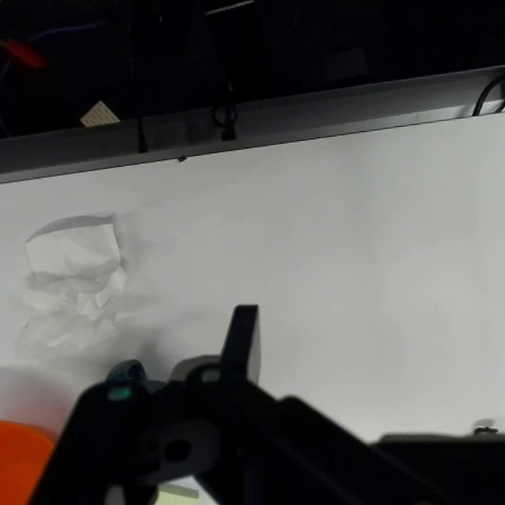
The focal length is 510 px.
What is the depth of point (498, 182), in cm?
65.1
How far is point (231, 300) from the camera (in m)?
0.651
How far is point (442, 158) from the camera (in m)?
0.648
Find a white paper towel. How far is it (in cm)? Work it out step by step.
Location: (76, 283)
Edges: (71, 352), (77, 217)
Size in pixels = sqrt((77 - 71)^2 + (352 - 217)^2) = 135 px
Real size: about 17.1 cm
Depth = focal length * real size / size in pixels = 510 * 17.1 / 135 = 64.6 cm
